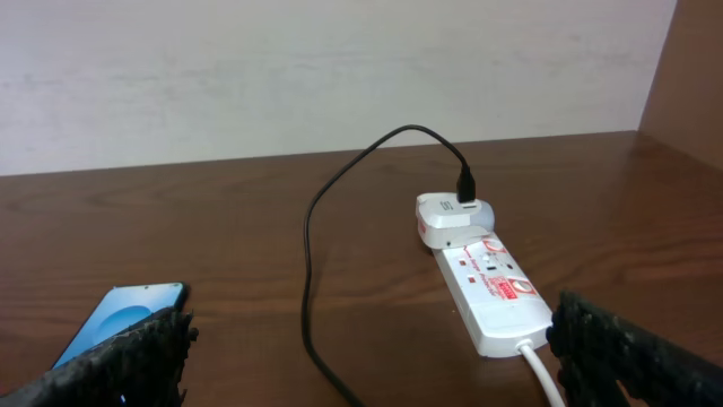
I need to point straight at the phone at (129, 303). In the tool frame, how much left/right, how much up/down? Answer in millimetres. Left: 209 mm, down: 150 mm
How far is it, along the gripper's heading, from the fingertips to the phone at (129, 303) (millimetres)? ~189 mm
